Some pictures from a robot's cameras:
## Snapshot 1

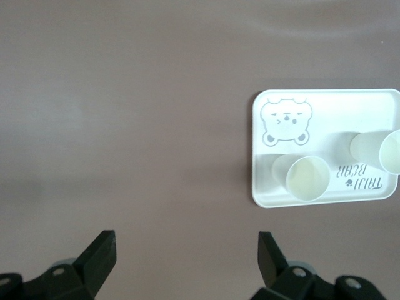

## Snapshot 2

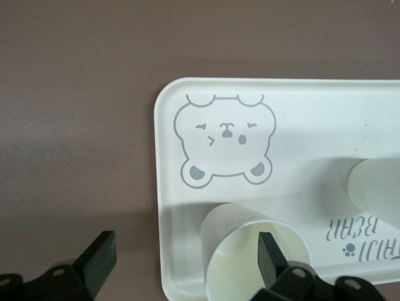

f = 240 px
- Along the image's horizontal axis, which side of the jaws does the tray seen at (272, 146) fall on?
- right
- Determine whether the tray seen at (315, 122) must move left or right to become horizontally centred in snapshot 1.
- left
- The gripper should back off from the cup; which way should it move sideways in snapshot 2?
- left
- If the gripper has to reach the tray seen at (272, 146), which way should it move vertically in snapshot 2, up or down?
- up
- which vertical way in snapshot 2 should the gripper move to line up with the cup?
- up
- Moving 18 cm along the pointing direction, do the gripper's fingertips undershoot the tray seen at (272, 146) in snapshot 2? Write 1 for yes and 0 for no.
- 0
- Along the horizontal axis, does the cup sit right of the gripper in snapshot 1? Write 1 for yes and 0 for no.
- 1
